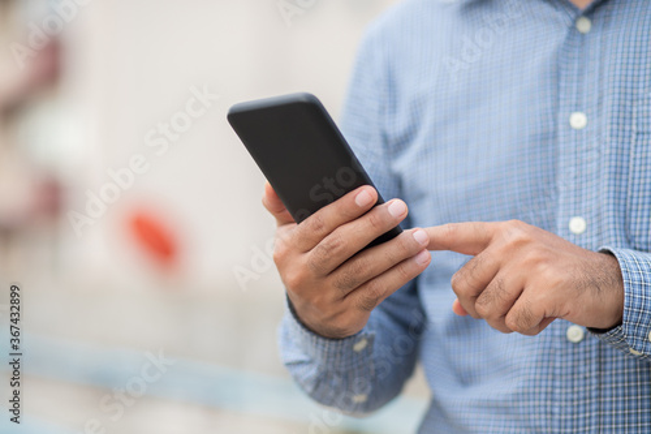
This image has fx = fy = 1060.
**How wide do my fingers need to spread to hold the black smartphone at x=301, y=153?
1: 6.3 cm 2: 3.5 cm**
1

**What's your best estimate of how long the black smartphone at x=301, y=153 is?
1: 26.1 cm 2: 14.0 cm**
2

